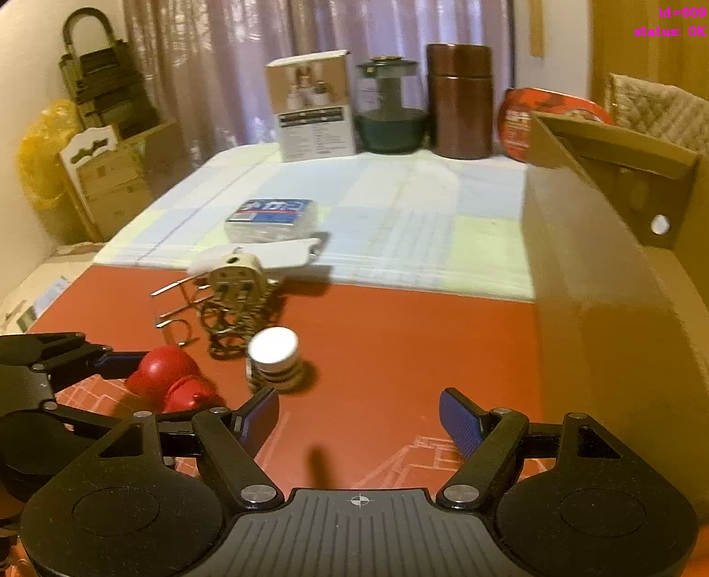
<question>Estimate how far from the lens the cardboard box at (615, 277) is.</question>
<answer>About 9.8 centimeters</answer>
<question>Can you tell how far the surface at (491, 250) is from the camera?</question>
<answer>About 31.3 centimeters</answer>
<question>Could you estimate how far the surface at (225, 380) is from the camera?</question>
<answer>About 22.9 centimeters</answer>
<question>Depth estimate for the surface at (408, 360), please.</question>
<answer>About 22.7 centimeters</answer>
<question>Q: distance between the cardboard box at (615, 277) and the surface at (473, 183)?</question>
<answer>About 37.1 centimeters</answer>
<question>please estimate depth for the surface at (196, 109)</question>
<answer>About 147.1 centimeters</answer>
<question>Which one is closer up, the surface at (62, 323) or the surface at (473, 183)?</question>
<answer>The surface at (62, 323)</answer>
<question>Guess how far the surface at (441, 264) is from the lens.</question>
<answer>About 30.3 centimeters</answer>
